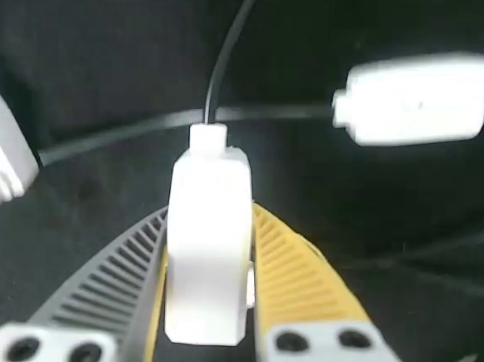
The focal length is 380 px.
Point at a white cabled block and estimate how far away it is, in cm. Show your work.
Position in the image: (206, 255)
Edge pixels: (207, 344), (211, 124)
Span in the image = √((211 - 207)² + (344 - 124)²) = 220 px
Real span ≈ 6.7 cm
Distance from the camera = focal length × real span / span in the image = 380 × 6.7 / 220 = 11.6 cm
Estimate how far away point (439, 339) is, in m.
0.220
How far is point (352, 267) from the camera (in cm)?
20.0
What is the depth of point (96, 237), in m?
0.194
